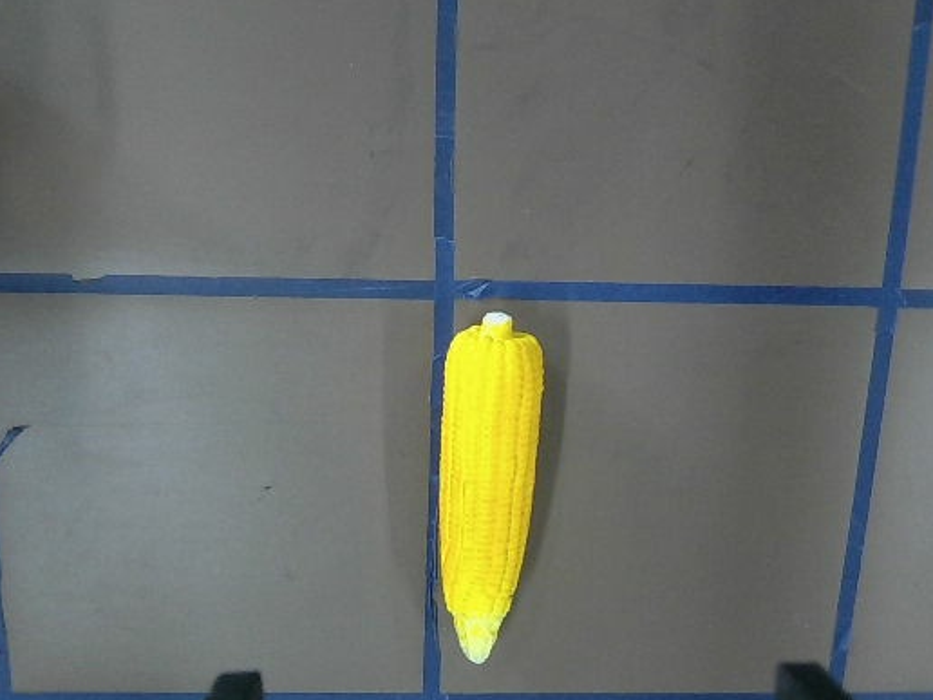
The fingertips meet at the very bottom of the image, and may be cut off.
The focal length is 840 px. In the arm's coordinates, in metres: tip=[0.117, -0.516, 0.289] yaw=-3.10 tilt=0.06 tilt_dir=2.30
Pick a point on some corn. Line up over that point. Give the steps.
Corn: pixel (494, 368)
Where the gripper would land: (459, 424)
Gap right in the image ≈ 0.017 m
Gap up in the image ≈ 0.028 m
Image right, in the arm's axes = (cos(yaw), sin(yaw)) = (cos(-3.10), sin(-3.10)) = (-0.999, -0.042)
Image up, in the arm's axes = (-sin(yaw), cos(yaw)) = (0.042, -0.999)
Move = gap right · image right + gap up · image up = 0.017 · (-0.999, -0.042) + 0.028 · (0.042, -0.999) = (-0.016, -0.029) m
New position = tip + move = (0.117, -0.516) + (-0.016, -0.029) = (0.101, -0.545) m
Distance to move = √((-0.016)² + (-0.029)²) = 0.033 m
Lined up before the move (within 0.02 m)? 0.033 ≥ 0.02, so no
